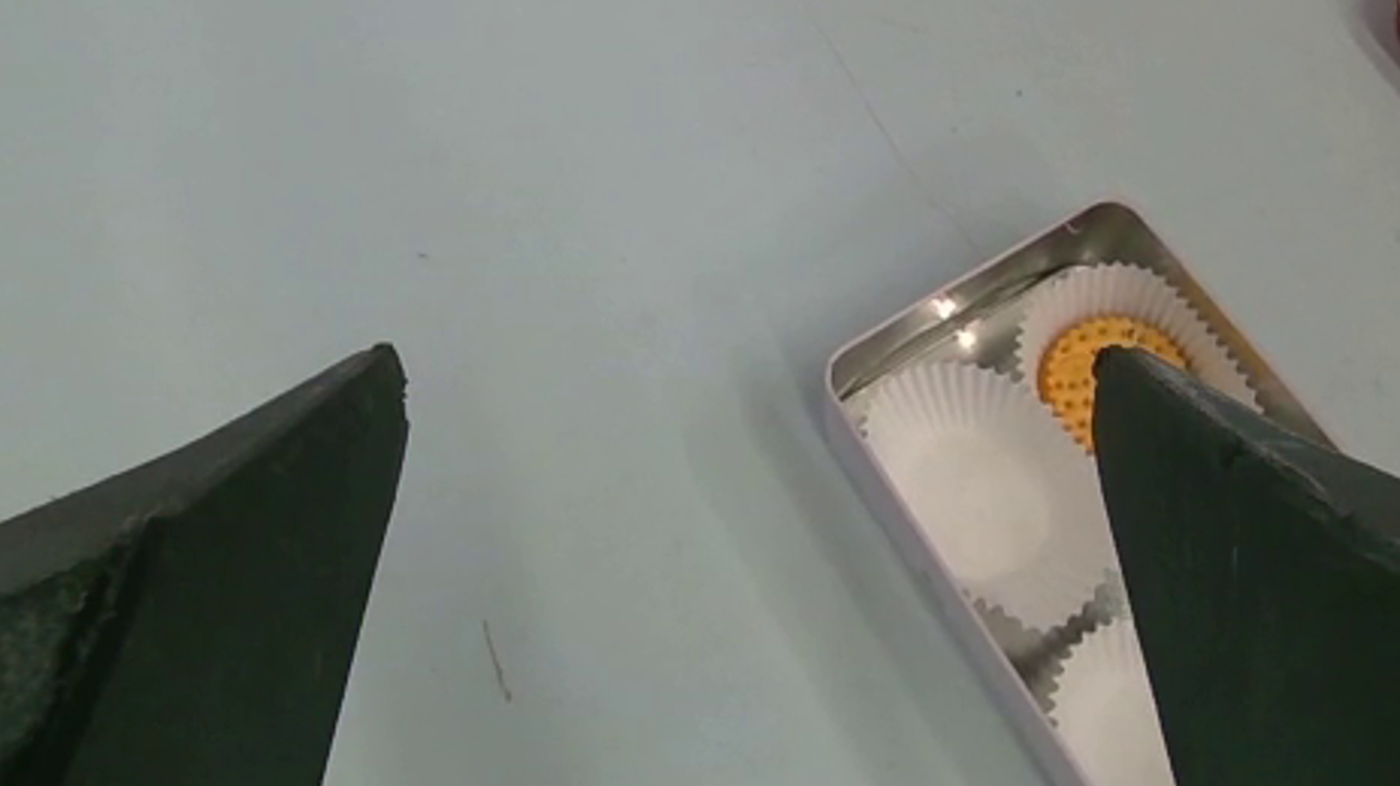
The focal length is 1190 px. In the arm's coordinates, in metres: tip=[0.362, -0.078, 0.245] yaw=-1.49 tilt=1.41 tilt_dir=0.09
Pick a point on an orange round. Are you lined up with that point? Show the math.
Orange round: at (1065, 382)
Where the gripper would land if it went straight down: (810, 691)
Offset right in the image ≈ 0.082 m
Offset up in the image ≈ 0.088 m
Image right, in the arm's axes = (cos(yaw), sin(yaw)) = (cos(-1.49), sin(-1.49)) = (0.081, -0.997)
Image up, in the arm's axes = (-sin(yaw), cos(yaw)) = (0.997, 0.081)
Move = offset right × image right + offset up × image up = 0.082 × (0.081, -0.997) + 0.088 × (0.997, 0.081) = (0.094, -0.075) m
Target = tip + move = (0.362, -0.078) + (0.094, -0.075) = (0.456, -0.153) m
Length of the move = √(0.094² + (-0.075)²) = 0.120 m
Lined up (within 0.02 m)? 0.120 ≥ 0.02, so no
